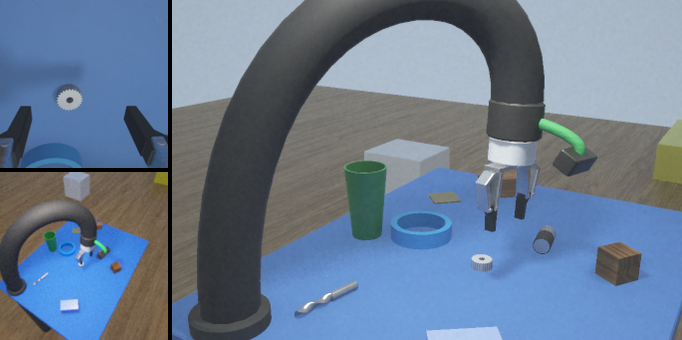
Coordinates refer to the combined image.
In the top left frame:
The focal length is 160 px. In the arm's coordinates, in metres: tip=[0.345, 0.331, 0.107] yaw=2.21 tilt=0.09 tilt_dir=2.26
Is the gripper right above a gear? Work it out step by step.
Gear: at (67, 93)
Spot straight below the gripper: (68, 69)
Gap right in the picture ≈ -0.002 m
Gap up in the picture ≈ -0.025 m
Picture right, in the arm's axes = (cos(yaw), sin(yaw)) = (cos(2.21), sin(2.21)) = (-0.597, 0.803)
Picture up, in the arm's axes = (-sin(yaw), cos(yaw)) = (-0.803, -0.597)
Move = gap right · picture right + gap up · picture up = -0.002 · (-0.597, 0.803) + (-0.025) · (-0.803, -0.597) = (0.021, 0.013) m
New position = tip + move = (0.345, 0.331) + (0.021, 0.013) = (0.366, 0.344) m
Distance to move = √(0.021² + 0.013²) = 0.025 m
Lined up (within 0.02 m)? 0.025 ≥ 0.02, so no
